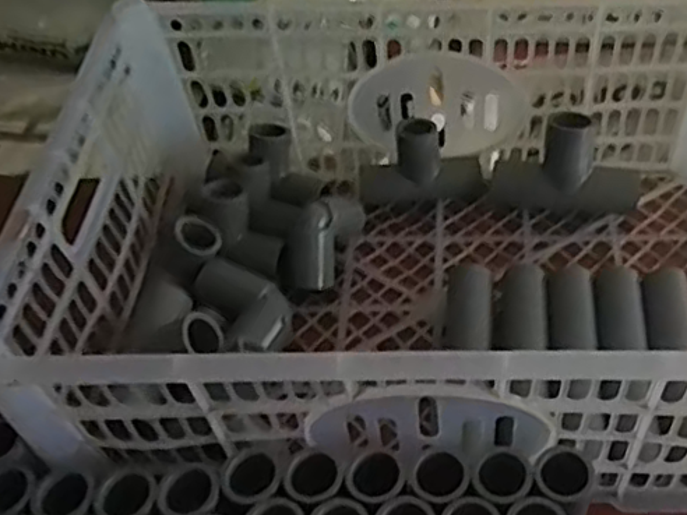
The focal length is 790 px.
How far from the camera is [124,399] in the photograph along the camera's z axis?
1.200ft

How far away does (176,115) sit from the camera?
1.883 feet

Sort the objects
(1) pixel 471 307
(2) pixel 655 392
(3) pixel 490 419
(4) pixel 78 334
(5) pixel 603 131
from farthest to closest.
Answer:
(5) pixel 603 131 → (1) pixel 471 307 → (4) pixel 78 334 → (3) pixel 490 419 → (2) pixel 655 392

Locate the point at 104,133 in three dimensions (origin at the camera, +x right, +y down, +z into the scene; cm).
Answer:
(-13.4, -7.0, 47.5)

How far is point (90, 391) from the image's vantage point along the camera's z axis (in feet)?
1.180

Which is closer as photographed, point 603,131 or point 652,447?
point 652,447

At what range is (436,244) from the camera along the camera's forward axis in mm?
541

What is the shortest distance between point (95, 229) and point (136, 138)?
0.309 ft

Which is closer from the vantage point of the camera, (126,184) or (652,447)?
(652,447)

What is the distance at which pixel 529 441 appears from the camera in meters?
0.375

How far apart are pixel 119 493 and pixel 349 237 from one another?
235 mm

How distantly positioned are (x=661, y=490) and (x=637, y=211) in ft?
0.703

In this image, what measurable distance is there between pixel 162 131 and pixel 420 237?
19.3 cm

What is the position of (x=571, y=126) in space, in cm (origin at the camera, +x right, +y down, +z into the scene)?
(15.1, -8.7, 51.3)

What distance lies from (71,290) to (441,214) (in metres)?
0.255

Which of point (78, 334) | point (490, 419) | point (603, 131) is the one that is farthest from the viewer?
point (603, 131)

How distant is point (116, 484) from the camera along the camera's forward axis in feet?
1.243

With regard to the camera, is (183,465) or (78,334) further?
(78,334)

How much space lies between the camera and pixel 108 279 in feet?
1.505

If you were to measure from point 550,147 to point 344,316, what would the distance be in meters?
0.182

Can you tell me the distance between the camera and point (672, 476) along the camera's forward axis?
1.295ft

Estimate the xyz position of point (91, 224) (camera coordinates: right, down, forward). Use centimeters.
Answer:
(-13.3, -1.7, 44.5)

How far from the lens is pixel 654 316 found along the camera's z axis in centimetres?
46.3
